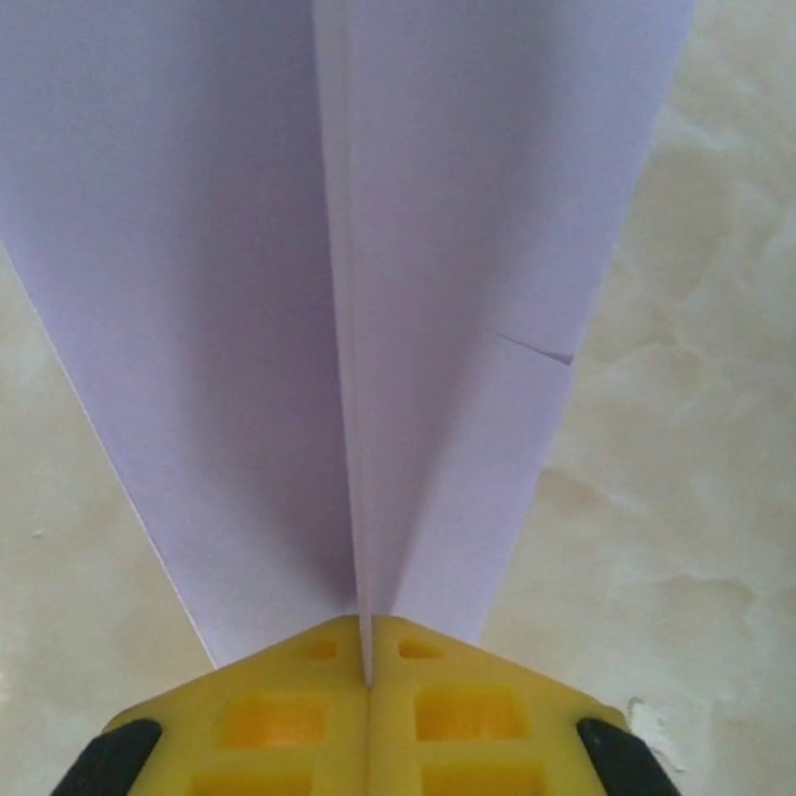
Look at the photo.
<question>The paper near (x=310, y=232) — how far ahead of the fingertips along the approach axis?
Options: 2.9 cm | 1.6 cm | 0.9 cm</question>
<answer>2.9 cm</answer>
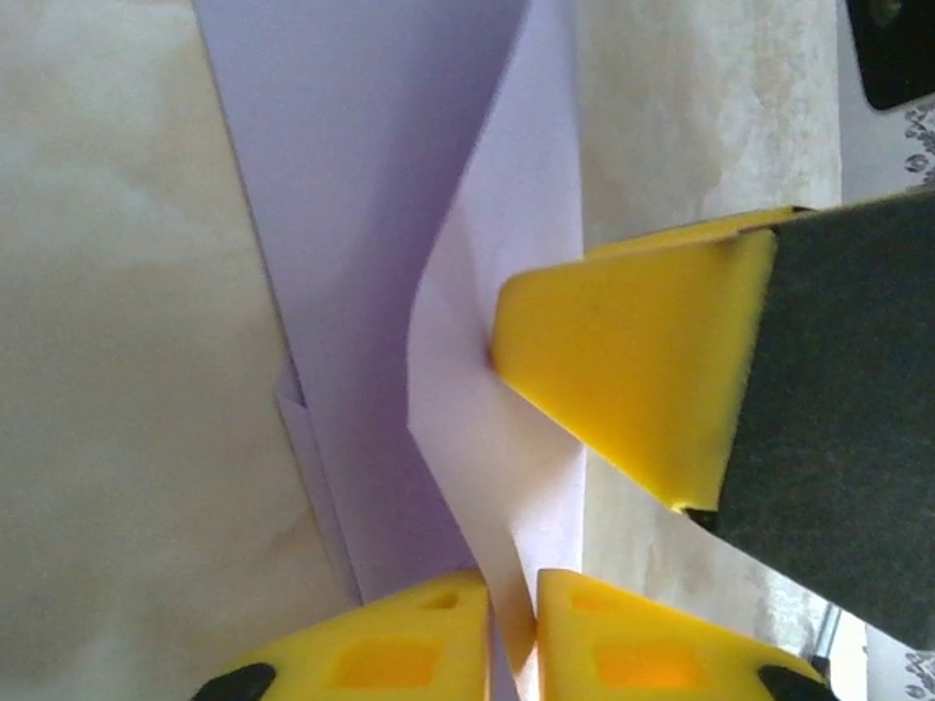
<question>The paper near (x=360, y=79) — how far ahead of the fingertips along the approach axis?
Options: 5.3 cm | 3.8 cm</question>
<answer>3.8 cm</answer>
